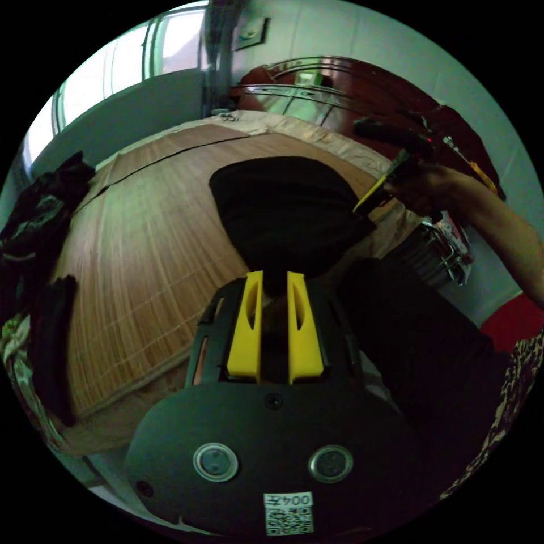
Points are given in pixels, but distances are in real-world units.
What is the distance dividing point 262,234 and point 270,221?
3.7 centimetres

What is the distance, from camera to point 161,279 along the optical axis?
234 millimetres

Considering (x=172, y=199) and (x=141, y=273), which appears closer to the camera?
(x=141, y=273)

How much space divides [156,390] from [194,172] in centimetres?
57.6

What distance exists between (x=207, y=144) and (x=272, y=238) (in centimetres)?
71.3

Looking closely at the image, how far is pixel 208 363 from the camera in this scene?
6.1cm

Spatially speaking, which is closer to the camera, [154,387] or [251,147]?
[154,387]

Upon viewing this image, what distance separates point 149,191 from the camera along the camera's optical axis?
365mm

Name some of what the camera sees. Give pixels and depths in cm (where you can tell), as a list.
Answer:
- black pants [283,209]: 30.4 cm
- window [113,74]
- bed [130,238]

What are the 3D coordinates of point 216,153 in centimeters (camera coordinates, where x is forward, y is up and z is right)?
(50.4, 49.1, -23.1)

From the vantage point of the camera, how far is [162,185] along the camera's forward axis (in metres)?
0.38

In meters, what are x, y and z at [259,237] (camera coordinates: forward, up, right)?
(0.268, 0.068, -0.025)

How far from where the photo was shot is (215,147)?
0.55m

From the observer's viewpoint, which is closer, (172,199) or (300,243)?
(300,243)

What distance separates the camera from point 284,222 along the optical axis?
28.7 cm

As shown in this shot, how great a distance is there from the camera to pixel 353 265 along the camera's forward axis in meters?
0.33

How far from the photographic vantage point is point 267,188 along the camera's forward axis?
1.068 ft

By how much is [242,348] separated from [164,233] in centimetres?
33.2
